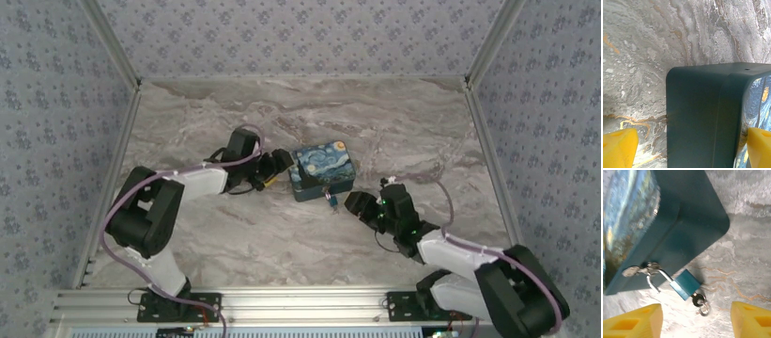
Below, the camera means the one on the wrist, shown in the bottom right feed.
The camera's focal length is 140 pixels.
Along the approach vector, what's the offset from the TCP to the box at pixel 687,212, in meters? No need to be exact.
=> In the pointing direction, the distance still to close between the jaws and the box at pixel 687,212 is 0.03 m.
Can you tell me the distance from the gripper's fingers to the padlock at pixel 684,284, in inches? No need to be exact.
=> The Euclidean distance from the gripper fingertips to the padlock at pixel 684,284 is 2 in.
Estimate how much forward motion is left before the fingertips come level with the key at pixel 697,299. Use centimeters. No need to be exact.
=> Along the tool axis, the key at pixel 697,299 sits beyond the tool tip by 5 cm.
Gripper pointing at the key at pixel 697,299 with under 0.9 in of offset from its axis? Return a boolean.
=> False
